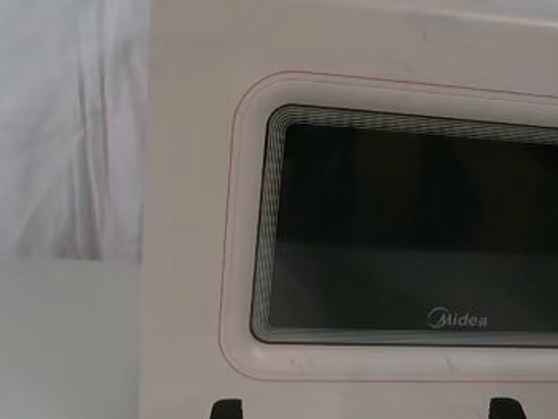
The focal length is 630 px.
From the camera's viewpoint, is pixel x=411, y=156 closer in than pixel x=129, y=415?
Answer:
Yes.
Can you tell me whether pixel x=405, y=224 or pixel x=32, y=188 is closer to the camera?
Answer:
It looks like pixel x=405, y=224 is nearer.
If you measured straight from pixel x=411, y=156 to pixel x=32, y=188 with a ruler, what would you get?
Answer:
It comes to 469 millimetres.
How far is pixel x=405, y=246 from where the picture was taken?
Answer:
Roughly 324 millimetres from the viewpoint.
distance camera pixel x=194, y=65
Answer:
278 millimetres, roughly.
